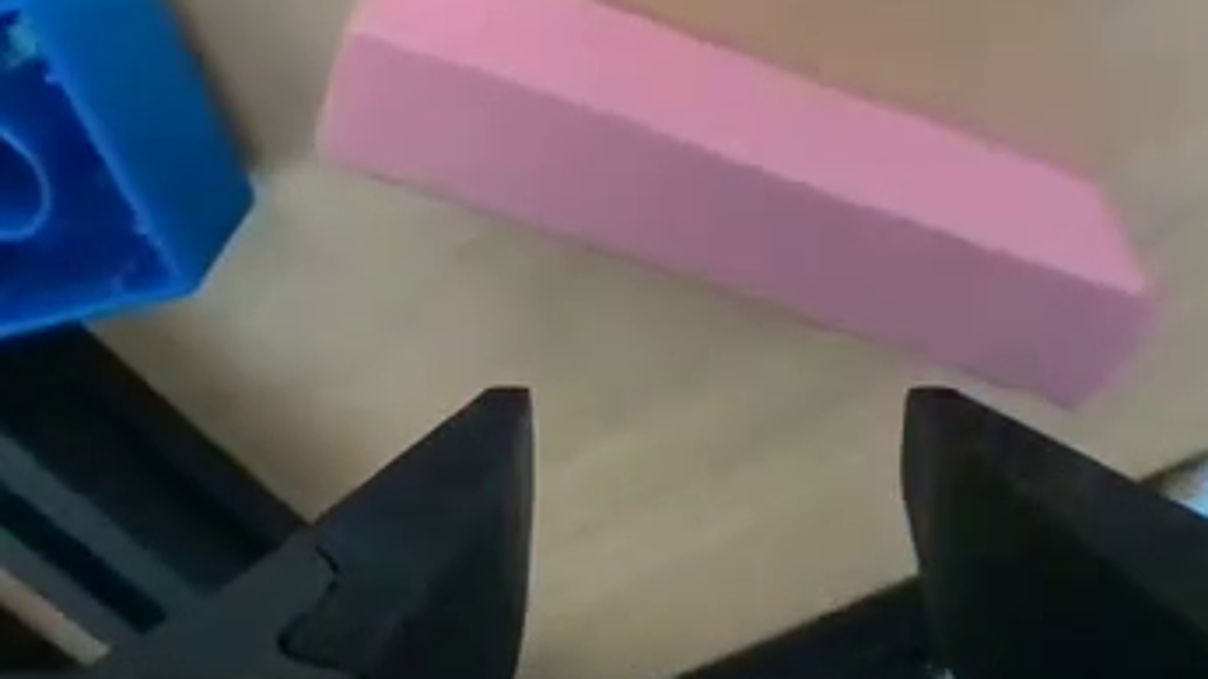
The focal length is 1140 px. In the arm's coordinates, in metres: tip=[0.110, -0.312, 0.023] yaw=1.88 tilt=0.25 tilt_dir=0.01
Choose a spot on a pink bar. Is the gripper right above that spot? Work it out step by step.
Pink bar: pixel (726, 208)
Spot straight below the gripper: (709, 287)
Error right in the image ≈ 0.000 m
Error up in the image ≈ 0.023 m
Image right, in the arm's axes = (cos(yaw), sin(yaw)) = (cos(1.88), sin(1.88)) = (-0.304, 0.953)
Image up, in the arm's axes = (-sin(yaw), cos(yaw)) = (-0.953, -0.304)
Move = error right · image right + error up · image up = 0.000 · (-0.304, 0.953) + 0.023 · (-0.953, -0.304) = (-0.022, -0.007) m
Goal = tip + move = (0.110, -0.312) + (-0.022, -0.007) = (0.088, -0.319) m
Distance to move = √((-0.022)² + (-0.007)²) = 0.023 m
Lined up (within 0.02 m)? 0.023 ≥ 0.02, so no
